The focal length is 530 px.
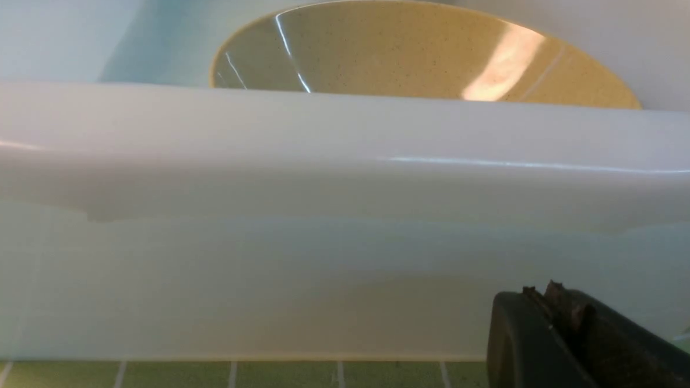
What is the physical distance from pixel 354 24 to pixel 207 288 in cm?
24.1

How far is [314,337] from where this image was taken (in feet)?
0.70

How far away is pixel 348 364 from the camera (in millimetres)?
229

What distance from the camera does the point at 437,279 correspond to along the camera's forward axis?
186mm

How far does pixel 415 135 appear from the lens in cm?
14.7

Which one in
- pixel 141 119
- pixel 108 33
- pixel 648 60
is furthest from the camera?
pixel 108 33

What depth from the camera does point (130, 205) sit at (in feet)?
0.48

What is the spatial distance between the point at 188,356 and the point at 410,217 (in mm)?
122

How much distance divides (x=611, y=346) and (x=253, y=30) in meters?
0.29

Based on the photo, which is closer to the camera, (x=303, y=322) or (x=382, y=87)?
(x=303, y=322)

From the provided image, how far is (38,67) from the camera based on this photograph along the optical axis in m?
0.43

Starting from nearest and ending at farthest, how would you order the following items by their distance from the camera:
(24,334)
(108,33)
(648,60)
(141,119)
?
(141,119) → (24,334) → (648,60) → (108,33)

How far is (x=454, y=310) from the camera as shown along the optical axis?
204 mm

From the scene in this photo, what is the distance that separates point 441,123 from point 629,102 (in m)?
0.20

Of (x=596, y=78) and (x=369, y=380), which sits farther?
(x=596, y=78)

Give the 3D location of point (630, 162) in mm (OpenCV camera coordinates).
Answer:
(83, -9, 154)

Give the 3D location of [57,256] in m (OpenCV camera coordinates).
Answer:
(-0.090, 0.019, 0.164)

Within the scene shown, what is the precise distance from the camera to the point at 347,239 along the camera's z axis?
166 millimetres

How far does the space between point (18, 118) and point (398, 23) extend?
28.5 cm

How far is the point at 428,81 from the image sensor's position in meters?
0.38

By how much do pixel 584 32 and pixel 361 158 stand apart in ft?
0.96

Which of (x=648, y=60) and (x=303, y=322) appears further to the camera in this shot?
(x=648, y=60)

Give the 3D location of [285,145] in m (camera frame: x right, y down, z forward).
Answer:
(-0.016, -0.013, 0.140)
